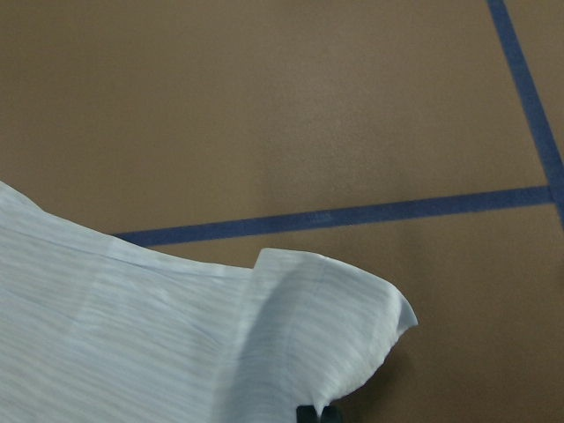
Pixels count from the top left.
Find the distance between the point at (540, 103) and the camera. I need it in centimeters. approx. 22.4 cm
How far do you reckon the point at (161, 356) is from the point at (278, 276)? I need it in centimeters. approx. 7.2 cm
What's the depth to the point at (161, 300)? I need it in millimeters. approx. 218 mm
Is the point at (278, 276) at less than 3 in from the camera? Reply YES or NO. NO
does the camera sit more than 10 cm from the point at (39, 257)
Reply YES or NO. YES
